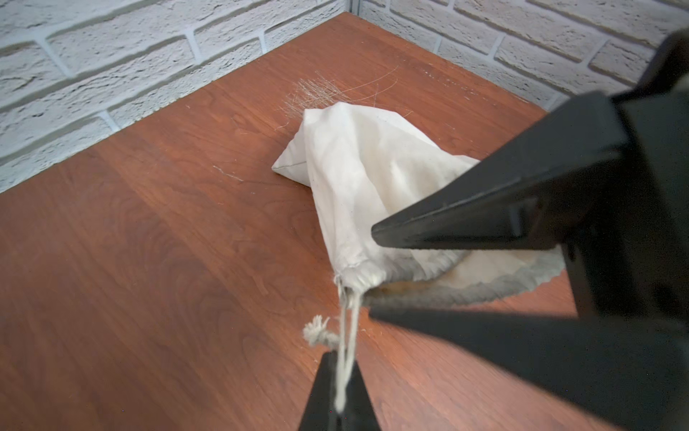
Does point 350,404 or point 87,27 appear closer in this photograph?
point 350,404

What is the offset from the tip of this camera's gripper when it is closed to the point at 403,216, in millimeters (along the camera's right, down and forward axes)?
(26, -53, 3)

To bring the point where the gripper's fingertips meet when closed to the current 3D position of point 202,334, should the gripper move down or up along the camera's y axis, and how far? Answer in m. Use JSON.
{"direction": "down", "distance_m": 0.057}

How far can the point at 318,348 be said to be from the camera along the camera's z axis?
0.812ft

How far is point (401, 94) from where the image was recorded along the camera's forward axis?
45.0cm

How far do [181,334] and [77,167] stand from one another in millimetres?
285

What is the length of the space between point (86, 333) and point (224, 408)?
0.162 m

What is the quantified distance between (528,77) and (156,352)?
2.362 feet

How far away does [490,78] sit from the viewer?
52.0 cm

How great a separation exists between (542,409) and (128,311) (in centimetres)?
42.8

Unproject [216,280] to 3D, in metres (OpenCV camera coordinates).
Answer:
(-0.140, 0.062, 0.274)

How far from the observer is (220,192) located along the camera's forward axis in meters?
0.329

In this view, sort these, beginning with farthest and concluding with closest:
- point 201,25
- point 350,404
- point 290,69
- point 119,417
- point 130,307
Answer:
point 290,69
point 201,25
point 130,307
point 119,417
point 350,404

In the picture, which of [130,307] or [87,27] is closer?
[130,307]

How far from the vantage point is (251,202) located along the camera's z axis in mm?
324

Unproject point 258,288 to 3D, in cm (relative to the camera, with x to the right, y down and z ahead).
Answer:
(-9.1, 7.0, 27.2)

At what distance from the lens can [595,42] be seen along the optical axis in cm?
39.5

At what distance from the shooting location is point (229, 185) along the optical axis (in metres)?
0.335

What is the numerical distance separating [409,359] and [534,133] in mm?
235

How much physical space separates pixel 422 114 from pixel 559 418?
0.411m

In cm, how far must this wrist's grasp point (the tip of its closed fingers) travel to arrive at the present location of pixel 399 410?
18.3

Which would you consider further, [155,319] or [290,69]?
[290,69]

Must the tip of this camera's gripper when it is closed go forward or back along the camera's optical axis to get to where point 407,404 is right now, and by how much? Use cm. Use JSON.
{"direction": "forward", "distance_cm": 13.4}

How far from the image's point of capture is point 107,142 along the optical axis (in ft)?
1.175

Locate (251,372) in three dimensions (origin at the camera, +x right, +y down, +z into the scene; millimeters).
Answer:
(-86, 137, 235)

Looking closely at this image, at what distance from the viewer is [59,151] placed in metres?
0.344

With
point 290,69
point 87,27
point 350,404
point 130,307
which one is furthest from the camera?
point 290,69
